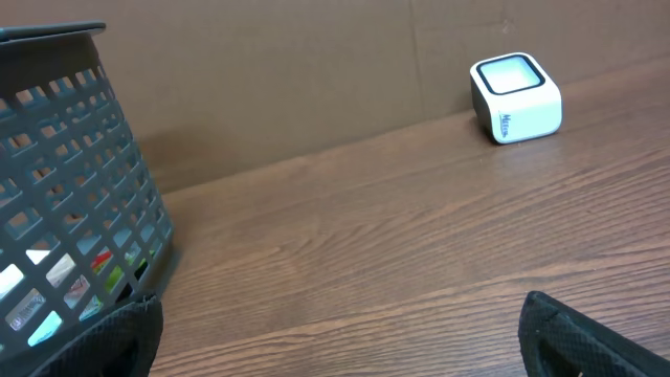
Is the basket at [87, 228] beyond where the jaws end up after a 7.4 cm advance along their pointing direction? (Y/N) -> Y
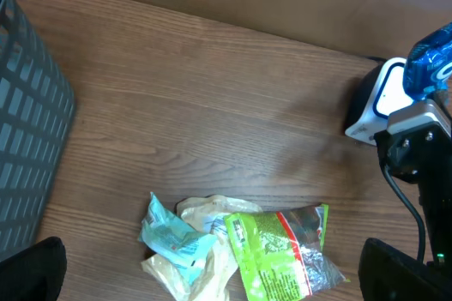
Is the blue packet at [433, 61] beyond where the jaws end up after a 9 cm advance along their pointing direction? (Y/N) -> Y
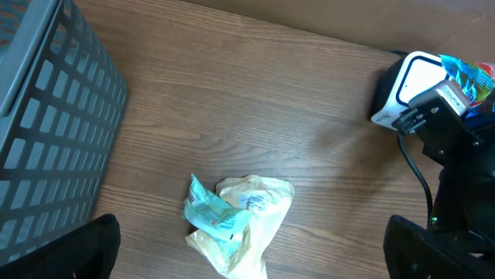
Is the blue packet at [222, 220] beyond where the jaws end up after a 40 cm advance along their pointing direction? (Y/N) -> N
